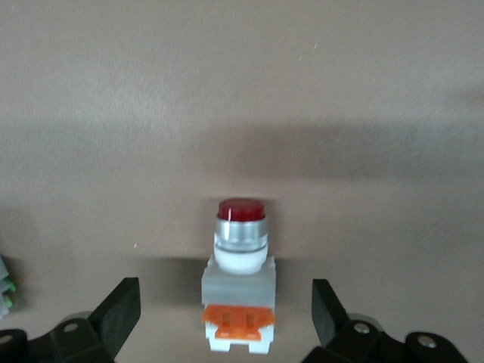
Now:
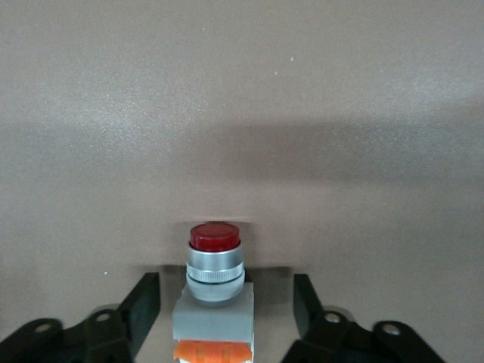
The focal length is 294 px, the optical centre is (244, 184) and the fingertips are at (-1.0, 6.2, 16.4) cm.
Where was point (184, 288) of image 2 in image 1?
[211, 259]
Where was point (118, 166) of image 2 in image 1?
[140, 160]
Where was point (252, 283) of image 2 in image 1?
[274, 258]
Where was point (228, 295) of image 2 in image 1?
[253, 263]
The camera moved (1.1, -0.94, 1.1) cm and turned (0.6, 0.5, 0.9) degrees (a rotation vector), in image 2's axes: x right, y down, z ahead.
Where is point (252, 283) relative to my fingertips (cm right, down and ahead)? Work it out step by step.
Same point in image 1: (274, 258)
Lens distortion: small
With the camera's turn undone = (274, 258) rotated by (-0.6, -0.5, -0.9) degrees = (273, 261)
Shift in y = 261 − 283 = -22 px
Pixels from centre = 261 − 184 = 77 px
Depth = (focal length × move down − pixels from centre × move ahead) / shift = (294 × (-0.94) − 77 × 1.1) / (-22) = (-276.36 − 84.7) / (-22) = -361.06 / (-22) = 16.4 cm
Right of the camera = (x − centre x) × depth / focal length = (252 − 244) × 16.4 / 294 = 0.4 cm
Down from the camera = (y − centre y) × depth / focal length = (283 − 184) × 16.4 / 294 = 5.5 cm
From the fingertips = (right, down, depth) − fingertips = (0.4, 5.5, 16.4) − (-1.0, 6.2, 16.4) = (1.4, -0.7, 0.0) cm
Would closing now pinch that exact spot? yes
